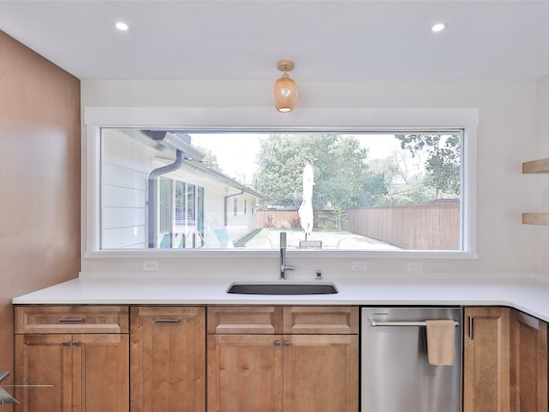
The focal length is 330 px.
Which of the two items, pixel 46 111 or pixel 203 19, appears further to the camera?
pixel 46 111

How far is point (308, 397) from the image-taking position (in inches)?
78.3

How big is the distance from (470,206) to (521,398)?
1.30m

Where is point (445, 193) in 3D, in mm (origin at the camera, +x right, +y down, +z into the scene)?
(1393, -102, 2688)

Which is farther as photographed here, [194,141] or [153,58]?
[194,141]

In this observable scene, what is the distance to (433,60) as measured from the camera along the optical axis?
2213mm

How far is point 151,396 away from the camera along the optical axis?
2.02 meters

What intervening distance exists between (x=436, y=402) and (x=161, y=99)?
2.82 m

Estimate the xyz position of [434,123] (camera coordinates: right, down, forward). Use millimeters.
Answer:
(1253, -648, 2580)

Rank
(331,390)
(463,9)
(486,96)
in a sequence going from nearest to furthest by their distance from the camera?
(463,9), (331,390), (486,96)

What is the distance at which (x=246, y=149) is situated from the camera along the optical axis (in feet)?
9.03

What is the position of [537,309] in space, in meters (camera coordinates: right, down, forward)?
(1.44, 0.56, 1.79)

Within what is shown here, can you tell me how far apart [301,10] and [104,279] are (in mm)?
2330

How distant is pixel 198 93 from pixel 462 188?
223 cm

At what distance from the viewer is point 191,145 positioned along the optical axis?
2762 millimetres

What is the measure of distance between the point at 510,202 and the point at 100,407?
3.18 m

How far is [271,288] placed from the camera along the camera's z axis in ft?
8.46

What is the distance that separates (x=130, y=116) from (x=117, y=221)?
855 mm

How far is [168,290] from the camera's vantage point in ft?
7.35

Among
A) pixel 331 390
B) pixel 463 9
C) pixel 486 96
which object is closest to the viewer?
pixel 463 9

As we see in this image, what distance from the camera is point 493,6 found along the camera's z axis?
64.1 inches

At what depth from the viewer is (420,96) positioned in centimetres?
259

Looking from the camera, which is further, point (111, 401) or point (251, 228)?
point (251, 228)
